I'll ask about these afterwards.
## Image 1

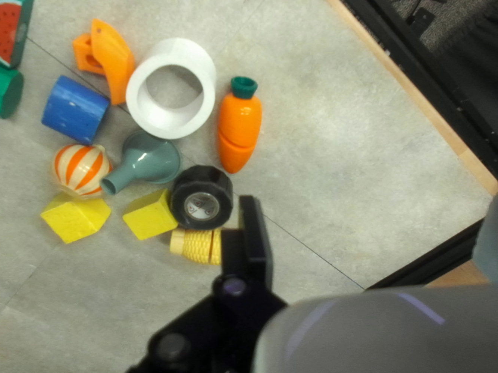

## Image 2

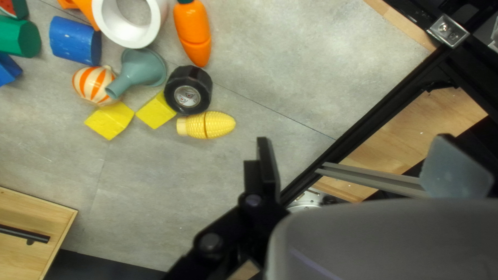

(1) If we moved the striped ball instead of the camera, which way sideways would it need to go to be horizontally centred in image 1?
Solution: right
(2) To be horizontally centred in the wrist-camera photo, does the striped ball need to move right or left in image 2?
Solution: right
